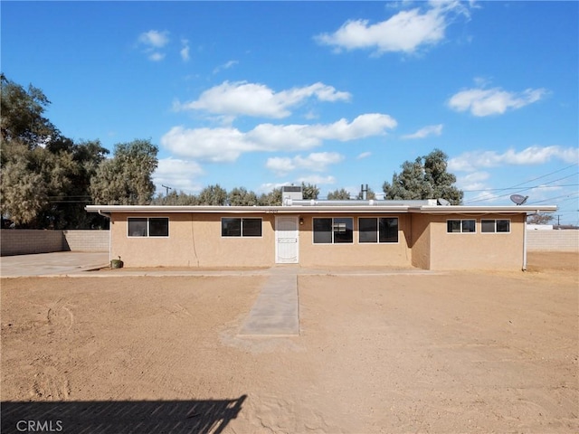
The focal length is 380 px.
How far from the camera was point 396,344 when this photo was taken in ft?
19.5

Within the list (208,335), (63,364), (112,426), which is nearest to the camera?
(112,426)

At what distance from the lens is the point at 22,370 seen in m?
4.79

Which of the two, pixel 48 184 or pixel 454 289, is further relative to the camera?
pixel 48 184

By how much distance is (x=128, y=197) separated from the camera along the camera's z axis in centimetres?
3269

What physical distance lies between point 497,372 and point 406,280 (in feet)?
25.4

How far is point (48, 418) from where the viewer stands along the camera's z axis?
3.61 m

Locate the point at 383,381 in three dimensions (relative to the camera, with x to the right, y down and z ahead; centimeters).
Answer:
(113, 198, 453)

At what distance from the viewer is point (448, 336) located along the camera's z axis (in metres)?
6.31

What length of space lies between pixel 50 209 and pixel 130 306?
26643 millimetres

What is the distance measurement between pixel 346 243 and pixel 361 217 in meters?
1.30

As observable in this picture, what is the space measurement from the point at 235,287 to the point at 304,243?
565cm

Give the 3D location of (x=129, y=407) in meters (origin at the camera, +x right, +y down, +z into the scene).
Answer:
(-1.64, 1.96, 3.86)

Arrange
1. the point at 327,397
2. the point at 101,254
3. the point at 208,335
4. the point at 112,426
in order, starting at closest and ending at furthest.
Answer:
the point at 112,426 → the point at 327,397 → the point at 208,335 → the point at 101,254

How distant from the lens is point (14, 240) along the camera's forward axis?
77.0 feet

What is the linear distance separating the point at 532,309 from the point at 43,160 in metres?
32.7

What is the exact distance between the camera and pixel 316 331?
6.61 meters

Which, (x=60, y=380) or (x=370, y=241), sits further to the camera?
(x=370, y=241)

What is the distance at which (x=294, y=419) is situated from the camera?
3654 millimetres

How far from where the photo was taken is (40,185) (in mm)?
26891

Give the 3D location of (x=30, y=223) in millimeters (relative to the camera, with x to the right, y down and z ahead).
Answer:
(-19595, 513, 28375)

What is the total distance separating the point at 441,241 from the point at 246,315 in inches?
393

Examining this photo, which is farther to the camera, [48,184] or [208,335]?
[48,184]
